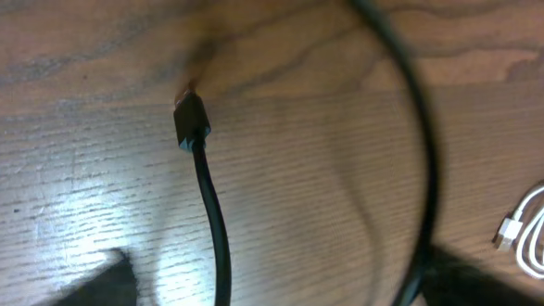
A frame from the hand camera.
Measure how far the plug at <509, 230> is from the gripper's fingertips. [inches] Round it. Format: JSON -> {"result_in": 9}
